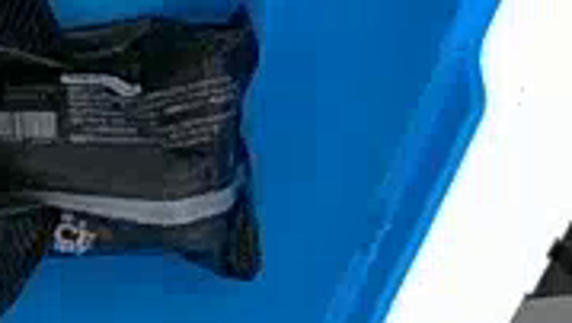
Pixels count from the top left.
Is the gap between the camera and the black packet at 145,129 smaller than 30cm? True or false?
true
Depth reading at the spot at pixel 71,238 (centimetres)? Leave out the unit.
20.7
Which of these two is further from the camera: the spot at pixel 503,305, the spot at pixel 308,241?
spot at pixel 503,305
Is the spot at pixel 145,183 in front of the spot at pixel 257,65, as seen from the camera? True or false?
true
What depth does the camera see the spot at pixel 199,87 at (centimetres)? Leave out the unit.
18.4
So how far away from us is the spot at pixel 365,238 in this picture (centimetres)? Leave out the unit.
19.8
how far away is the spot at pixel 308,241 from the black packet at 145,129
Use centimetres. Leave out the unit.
6.3
